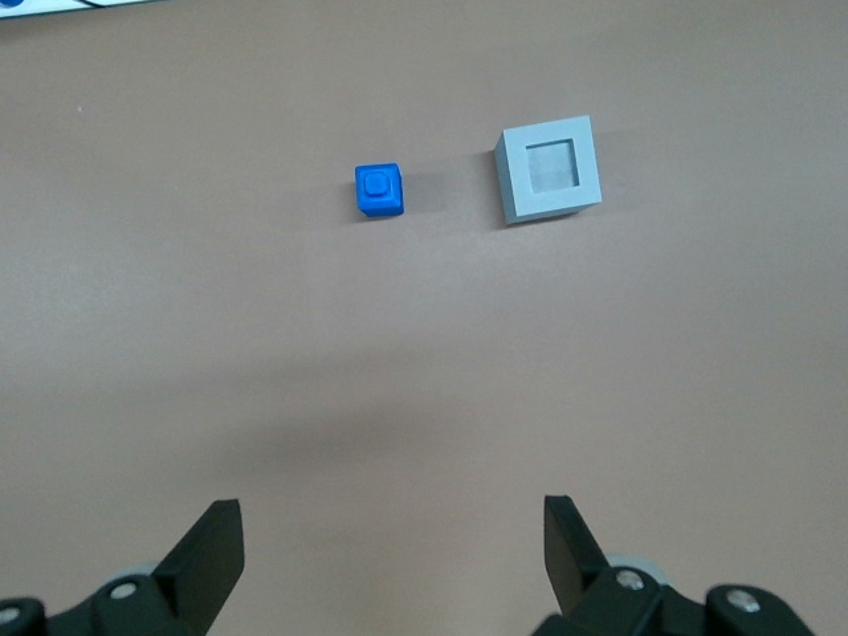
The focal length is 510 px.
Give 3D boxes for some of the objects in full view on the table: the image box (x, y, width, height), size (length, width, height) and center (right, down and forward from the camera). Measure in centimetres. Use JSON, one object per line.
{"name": "small blue cube", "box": [355, 163, 49, 54], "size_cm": [4.9, 4.7, 7.0], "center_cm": [-4.6, -13.8, 56.7]}

